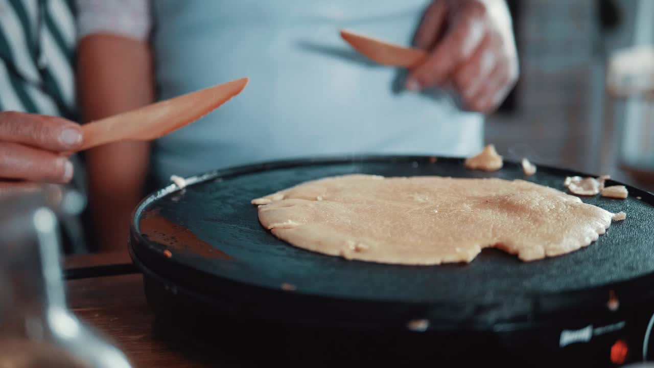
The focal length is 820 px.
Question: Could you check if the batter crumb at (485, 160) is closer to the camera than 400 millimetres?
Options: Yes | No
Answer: No

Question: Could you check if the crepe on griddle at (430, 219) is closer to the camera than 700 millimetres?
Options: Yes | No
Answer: Yes

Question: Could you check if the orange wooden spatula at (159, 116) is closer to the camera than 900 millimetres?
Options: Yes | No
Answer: Yes

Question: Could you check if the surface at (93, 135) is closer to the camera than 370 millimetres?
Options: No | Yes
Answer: No

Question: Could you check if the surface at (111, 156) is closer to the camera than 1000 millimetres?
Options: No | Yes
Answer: Yes

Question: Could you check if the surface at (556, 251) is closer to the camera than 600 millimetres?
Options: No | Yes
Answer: Yes

